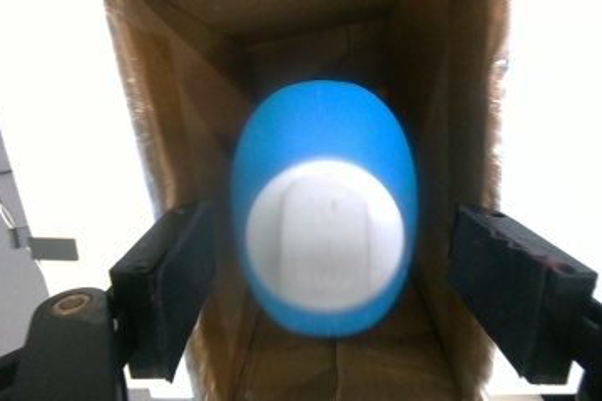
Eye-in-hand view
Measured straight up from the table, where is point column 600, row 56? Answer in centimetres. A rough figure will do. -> 0
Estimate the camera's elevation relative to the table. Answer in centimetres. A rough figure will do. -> 28
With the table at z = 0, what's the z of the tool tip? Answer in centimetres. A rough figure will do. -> 17
